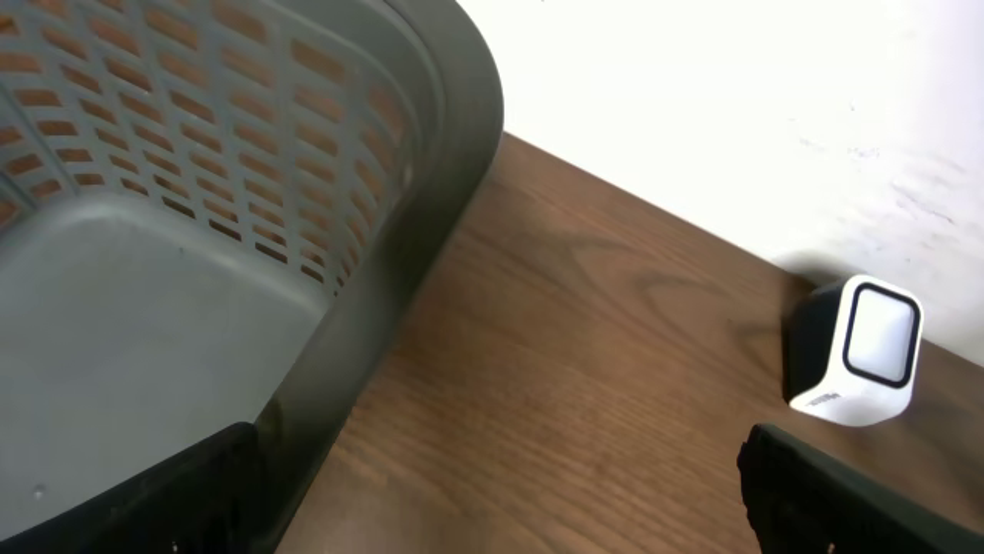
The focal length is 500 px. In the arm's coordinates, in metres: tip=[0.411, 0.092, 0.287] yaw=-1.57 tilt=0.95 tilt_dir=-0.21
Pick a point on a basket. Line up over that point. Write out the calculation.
Basket: at (185, 231)
Spot straight below the gripper: (373, 505)
Gap right in the image ≈ -0.163 m
Gap up in the image ≈ 0.184 m
Image right, in the arm's axes = (cos(yaw), sin(yaw)) = (cos(-1.57), sin(-1.57)) = (0.001, -1.000)
Image up, in the arm's axes = (-sin(yaw), cos(yaw)) = (1.000, 0.001)
Move = gap right * image right + gap up * image up = -0.163 * (0.001, -1.000) + 0.184 * (1.000, 0.001) = (0.184, 0.163) m
Target = tip + move = (0.411, 0.092) + (0.184, 0.163) = (0.595, 0.255) m
Length of the move = sqrt(0.184^2 + 0.163^2) = 0.246 m
Already lined up (within 0.02 m)? 0.246 >= 0.02, so no
